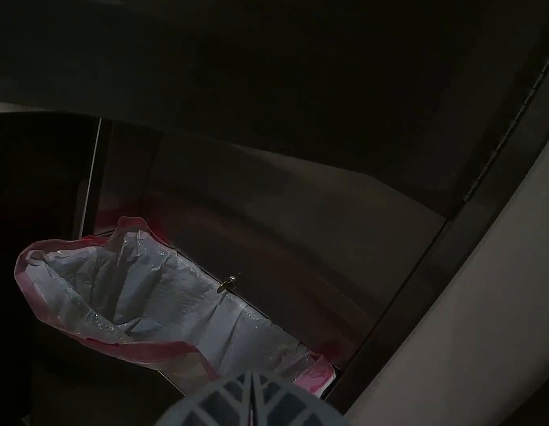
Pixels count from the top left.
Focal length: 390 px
<question>Please tell me the depth of the spot at pixel [307, 365] as seen from the camera.</question>
<answer>about 48.1 centimeters</answer>
<question>Say how much deeper the spot at pixel [295, 377] sits than the spot at pixel [507, 96].</question>
<answer>about 20.4 centimeters</answer>
<question>Is the spot at pixel [220, 308] less than 40 centimeters from the camera?</question>
<answer>no</answer>
<question>I'm trying to figure out how much farther back the pink-rimmed liner seen at [135, 297] is than the spot at pixel [199, 362]. Any idea?</question>
<answer>about 20.1 centimeters</answer>
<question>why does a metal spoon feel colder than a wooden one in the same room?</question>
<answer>metal conducts heat away from your hand faster than wood does.</answer>
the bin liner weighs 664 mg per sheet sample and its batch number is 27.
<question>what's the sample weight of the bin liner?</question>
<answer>664 mg</answer>
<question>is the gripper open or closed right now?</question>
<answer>the gripper looks closed, with its fingers together at the bottom of the view.</answer>
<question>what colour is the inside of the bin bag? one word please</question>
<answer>white</answer>
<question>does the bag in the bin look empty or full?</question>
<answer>the bag looks empty from what can be seen.</answer>
